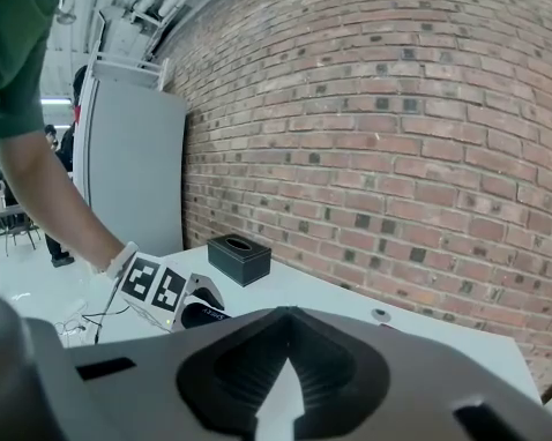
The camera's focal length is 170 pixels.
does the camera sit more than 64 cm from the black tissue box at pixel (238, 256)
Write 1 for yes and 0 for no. 0
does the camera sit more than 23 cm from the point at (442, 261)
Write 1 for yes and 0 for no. 1
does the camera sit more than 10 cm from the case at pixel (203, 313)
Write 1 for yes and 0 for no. 1
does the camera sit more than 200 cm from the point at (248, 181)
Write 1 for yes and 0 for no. 0
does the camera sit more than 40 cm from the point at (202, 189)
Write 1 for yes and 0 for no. 1
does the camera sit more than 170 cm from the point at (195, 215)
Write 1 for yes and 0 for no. 0
